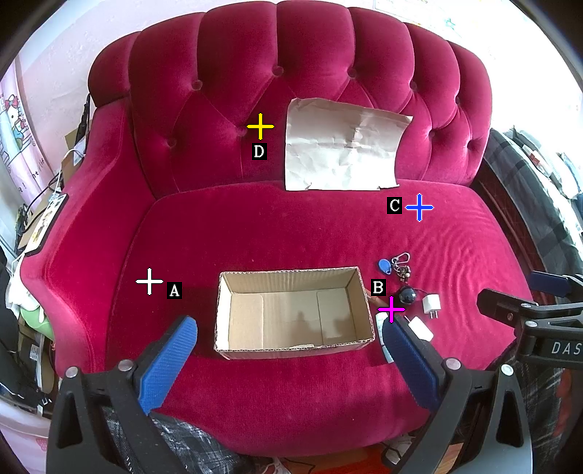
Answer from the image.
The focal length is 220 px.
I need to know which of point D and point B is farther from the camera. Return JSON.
{"value": "point D"}
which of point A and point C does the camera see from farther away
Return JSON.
{"value": "point C"}
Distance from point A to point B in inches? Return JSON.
{"value_in": 18.7}
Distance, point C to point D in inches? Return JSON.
{"value_in": 17.8}
